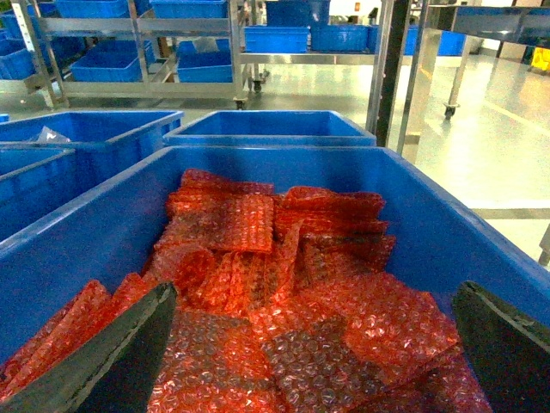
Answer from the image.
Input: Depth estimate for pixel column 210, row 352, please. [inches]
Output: 9.6 inches
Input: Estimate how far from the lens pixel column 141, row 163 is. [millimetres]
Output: 433 millimetres
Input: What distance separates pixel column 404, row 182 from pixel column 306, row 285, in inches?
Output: 6.8 inches
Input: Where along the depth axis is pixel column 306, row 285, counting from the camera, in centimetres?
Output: 38.0 centimetres
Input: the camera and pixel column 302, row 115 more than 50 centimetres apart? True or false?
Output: True
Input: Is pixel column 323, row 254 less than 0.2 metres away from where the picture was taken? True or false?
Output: False
